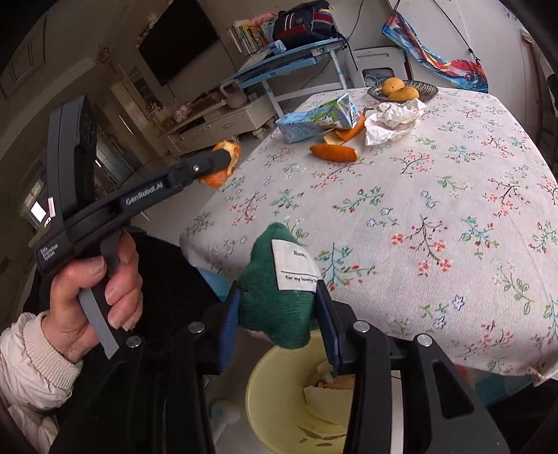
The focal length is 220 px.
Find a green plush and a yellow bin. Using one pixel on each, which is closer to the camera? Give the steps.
Green plush: pixel (279, 300), depth ≈ 9.8 cm
Yellow bin: pixel (276, 402), depth ≈ 31.0 cm
Comparison: 9.8 < 31.0
Closer: green plush
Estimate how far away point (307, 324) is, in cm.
9.9
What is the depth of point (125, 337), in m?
0.136
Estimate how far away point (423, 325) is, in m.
0.107
